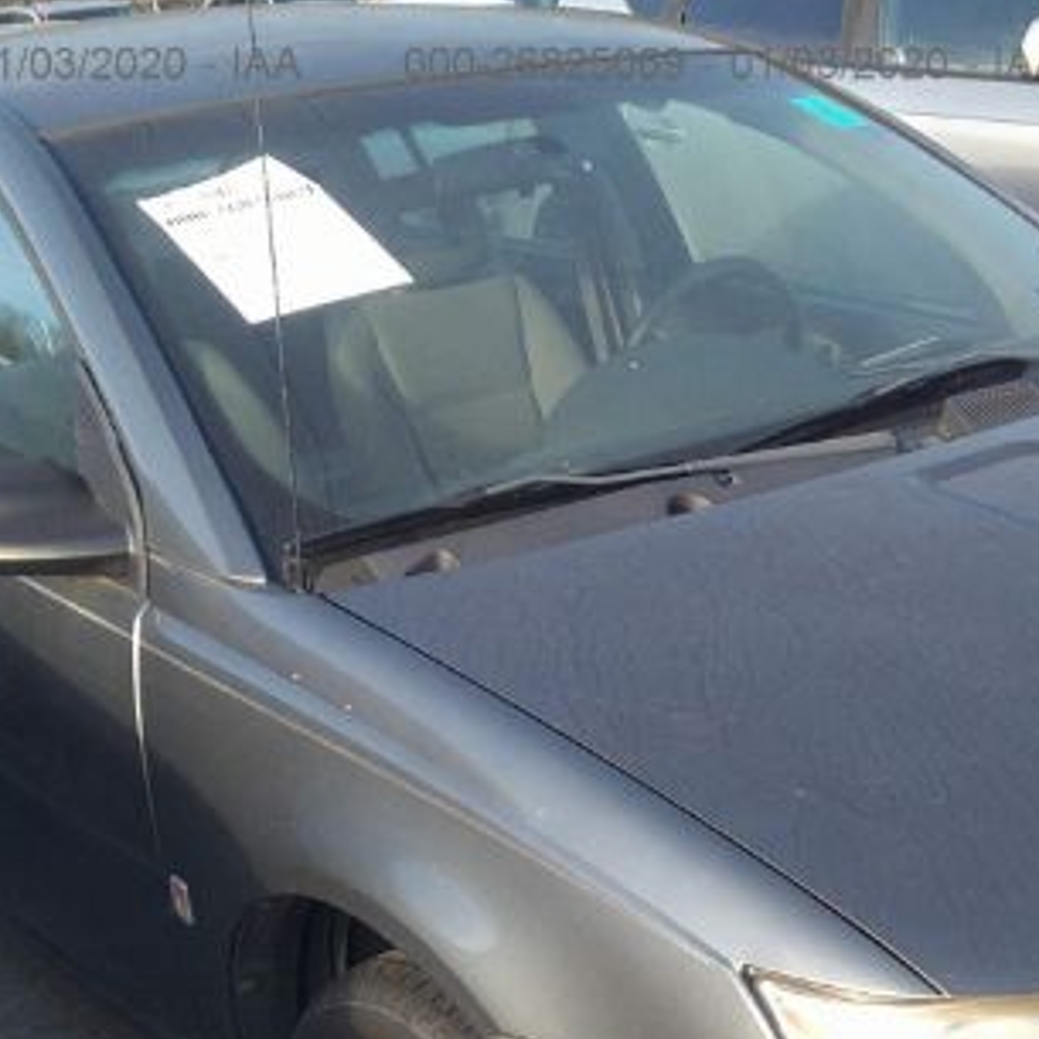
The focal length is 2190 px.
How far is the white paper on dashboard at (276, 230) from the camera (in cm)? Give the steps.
Edge pixels: (138, 204), (412, 283)
Physical span ≈ 38.3 cm
Span in pixels = √((412 − 138)² + (283 − 204)²) = 285 px
Distance from the camera = focal length × physical span / span in pixels = 2190 × 38.3 / 285 = 294.3 cm
